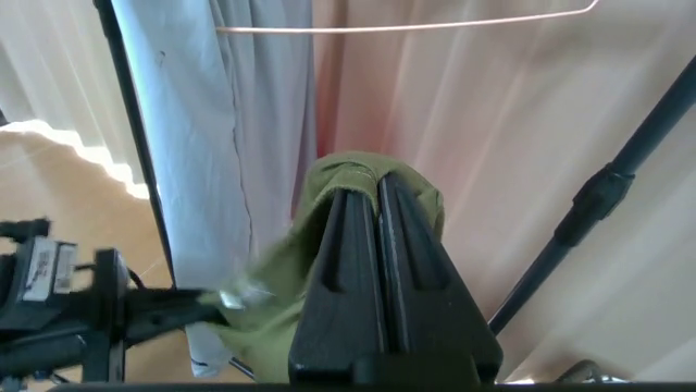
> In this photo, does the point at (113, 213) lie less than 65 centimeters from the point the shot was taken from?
No
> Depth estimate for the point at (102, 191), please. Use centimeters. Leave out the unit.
133.8
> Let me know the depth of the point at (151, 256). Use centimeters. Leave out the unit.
117.0
